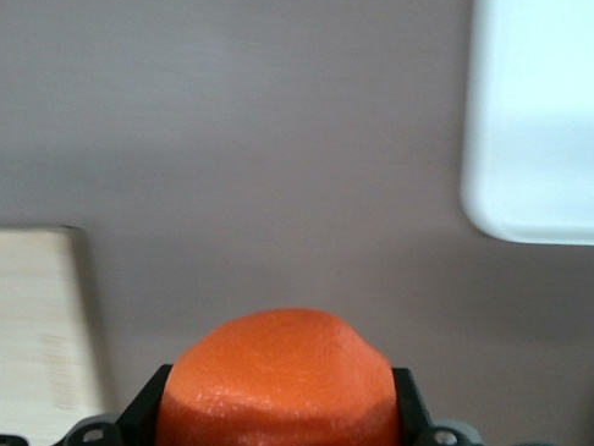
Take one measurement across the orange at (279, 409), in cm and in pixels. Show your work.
Actual size ≈ 6.5 cm
Opposite edges: (159, 409), (396, 409)
Size in pixels = 396 − 159 = 237 px
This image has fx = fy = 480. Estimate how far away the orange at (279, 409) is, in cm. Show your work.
Distance from the camera = focal length × actual size / size in pixels = 480 × 6.5 / 237 = 13.2 cm
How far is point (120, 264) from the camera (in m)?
0.358
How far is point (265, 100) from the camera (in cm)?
31.1
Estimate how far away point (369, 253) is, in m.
0.326
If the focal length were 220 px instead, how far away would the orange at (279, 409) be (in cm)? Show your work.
Distance from the camera = focal length × actual size / size in pixels = 220 × 6.5 / 237 = 6.0 cm
